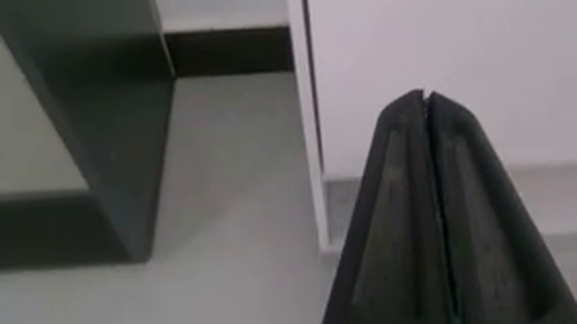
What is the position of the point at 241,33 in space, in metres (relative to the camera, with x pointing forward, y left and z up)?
(0.785, 0.052, 0.149)

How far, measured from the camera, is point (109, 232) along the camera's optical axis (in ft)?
2.255

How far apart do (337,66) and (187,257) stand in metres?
0.311

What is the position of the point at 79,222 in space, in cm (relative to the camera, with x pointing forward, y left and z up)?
(69.3, 20.3, -5.9)

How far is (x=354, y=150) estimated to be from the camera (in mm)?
547

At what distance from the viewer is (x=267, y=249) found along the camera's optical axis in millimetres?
694

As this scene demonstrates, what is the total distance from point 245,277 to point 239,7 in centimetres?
30.0

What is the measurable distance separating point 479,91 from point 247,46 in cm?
37.0

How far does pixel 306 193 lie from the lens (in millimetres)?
728

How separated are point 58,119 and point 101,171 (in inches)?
3.09

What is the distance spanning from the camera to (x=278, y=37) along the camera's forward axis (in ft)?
2.596

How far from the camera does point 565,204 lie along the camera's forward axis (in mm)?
653

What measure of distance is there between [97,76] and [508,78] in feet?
1.113

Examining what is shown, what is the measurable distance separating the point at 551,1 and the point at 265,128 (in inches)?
16.30

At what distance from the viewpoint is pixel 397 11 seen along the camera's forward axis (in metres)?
0.429

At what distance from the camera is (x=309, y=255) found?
68.6 cm

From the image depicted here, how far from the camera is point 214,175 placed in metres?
0.751

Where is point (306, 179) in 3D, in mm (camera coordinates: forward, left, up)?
(739, -23, -19)
